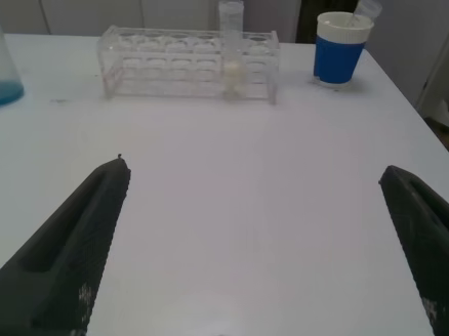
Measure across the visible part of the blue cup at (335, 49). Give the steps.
True size ≈ 6.3 cm
Endpoints: (316, 48), (361, 51)
Size in the image = √((361 - 316)² + (51 - 48)²) = 45 px
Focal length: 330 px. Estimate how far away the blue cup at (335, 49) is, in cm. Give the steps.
Depth = focal length · true size / size in the image = 330 · 6.3 / 45 = 46.2 cm
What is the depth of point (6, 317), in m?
0.063
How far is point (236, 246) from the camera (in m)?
0.277
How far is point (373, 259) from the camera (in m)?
0.271
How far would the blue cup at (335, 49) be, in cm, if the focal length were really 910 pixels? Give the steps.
Depth = focal length · true size / size in the image = 910 · 6.3 / 45 = 127.4 cm
